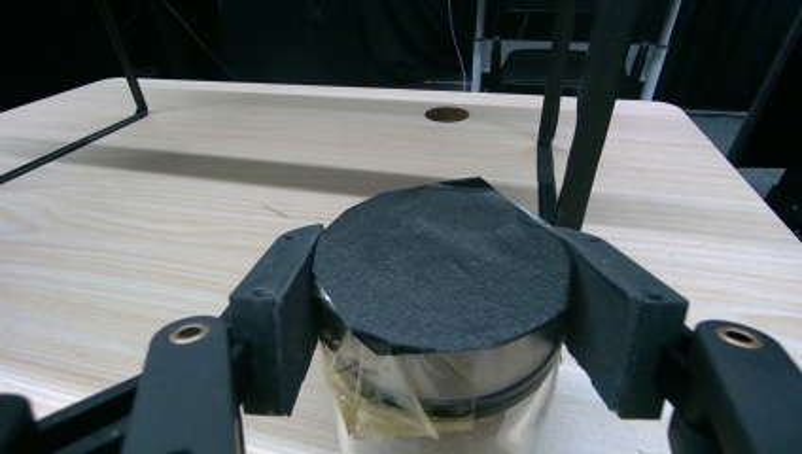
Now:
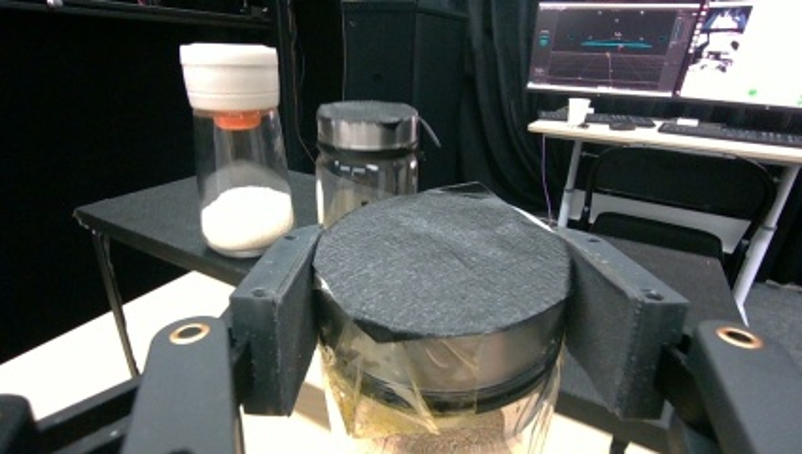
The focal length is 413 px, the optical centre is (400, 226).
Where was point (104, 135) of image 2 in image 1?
out of view
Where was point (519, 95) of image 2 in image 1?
out of view
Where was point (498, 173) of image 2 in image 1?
[406, 37]
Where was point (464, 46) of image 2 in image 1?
out of view
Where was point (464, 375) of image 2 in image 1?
moved
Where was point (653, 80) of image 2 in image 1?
out of view
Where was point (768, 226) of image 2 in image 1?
[662, 43]
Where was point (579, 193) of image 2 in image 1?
[488, 43]
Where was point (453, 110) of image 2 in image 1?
out of view
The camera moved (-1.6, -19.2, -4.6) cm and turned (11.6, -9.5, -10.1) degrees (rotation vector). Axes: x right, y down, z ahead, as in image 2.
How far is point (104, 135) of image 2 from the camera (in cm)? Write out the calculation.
Match in image 1: out of view, so can't triangulate
Depth ≈ 114.8 cm
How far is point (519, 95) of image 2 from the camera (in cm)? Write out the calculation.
Match in image 1: out of view, so can't triangulate
Depth ≈ 213.9 cm
